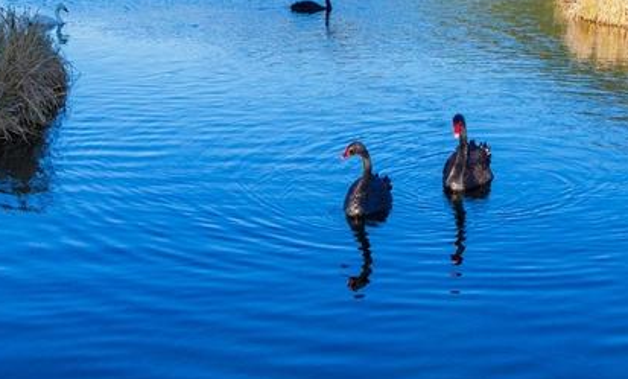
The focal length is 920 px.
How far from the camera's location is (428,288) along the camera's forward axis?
31.2 feet

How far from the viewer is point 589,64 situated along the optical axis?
2129cm

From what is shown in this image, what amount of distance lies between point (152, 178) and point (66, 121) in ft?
13.8

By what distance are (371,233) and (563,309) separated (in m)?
2.82

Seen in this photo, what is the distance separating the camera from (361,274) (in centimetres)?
984

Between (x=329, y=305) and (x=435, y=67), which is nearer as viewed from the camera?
(x=329, y=305)

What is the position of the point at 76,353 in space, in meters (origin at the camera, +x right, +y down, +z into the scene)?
(-2.05, 1.43, 8.33)

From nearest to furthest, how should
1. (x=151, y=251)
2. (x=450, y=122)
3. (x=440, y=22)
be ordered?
(x=151, y=251) < (x=450, y=122) < (x=440, y=22)

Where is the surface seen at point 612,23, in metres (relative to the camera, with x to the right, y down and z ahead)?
(8.93, -4.96, 26.68)

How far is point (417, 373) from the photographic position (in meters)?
7.77

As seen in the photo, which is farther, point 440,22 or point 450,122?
point 440,22

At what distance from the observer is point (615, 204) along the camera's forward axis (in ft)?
38.2

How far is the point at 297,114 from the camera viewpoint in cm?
1644

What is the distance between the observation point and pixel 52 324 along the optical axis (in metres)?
8.91

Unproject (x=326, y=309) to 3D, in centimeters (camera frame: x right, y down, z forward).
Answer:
(13, 116, 902)

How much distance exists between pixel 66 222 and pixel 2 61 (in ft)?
18.0

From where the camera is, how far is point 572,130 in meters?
15.3

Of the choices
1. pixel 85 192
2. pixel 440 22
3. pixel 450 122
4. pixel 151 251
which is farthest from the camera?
pixel 440 22

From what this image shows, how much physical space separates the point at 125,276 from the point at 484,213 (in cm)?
443

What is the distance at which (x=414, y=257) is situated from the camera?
33.8ft

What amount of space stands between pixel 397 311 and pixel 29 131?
29.6 ft

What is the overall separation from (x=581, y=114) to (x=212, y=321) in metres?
9.96

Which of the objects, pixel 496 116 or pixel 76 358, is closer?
pixel 76 358
